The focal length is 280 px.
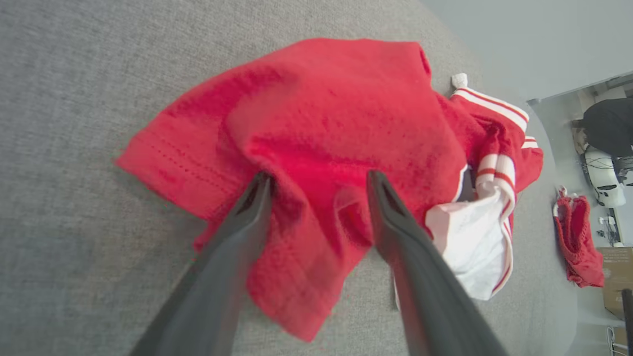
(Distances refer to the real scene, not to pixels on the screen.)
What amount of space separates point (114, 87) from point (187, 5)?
5.6 centimetres

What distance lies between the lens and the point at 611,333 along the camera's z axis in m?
1.37

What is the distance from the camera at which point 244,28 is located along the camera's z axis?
0.14m

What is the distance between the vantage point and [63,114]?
0.10 meters

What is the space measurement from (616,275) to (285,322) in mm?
1979

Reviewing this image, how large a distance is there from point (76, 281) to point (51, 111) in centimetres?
6.2

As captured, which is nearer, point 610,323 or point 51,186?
point 51,186

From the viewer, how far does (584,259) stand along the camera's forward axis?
1.298 feet

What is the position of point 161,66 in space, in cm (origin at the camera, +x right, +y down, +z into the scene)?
(-6.8, -4.9, 11.8)

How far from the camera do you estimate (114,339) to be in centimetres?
9.9

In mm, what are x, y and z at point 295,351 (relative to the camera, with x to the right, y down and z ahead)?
(-10, 87, 142)

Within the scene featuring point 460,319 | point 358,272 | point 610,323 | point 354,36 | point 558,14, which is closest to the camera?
point 460,319

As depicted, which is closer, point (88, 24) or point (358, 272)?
point (88, 24)

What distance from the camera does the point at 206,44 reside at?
0.13 meters

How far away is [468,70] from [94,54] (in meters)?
0.34

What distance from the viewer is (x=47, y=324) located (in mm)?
89

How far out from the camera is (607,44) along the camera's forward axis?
734 mm

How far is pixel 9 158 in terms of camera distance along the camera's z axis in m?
0.09

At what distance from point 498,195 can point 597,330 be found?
6.202 ft

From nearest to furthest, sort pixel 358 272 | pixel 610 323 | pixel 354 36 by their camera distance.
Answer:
pixel 358 272, pixel 354 36, pixel 610 323

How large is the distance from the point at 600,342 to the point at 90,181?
2.12 m

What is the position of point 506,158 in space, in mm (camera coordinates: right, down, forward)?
(147, -15, 212)

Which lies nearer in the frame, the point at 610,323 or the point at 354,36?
the point at 354,36
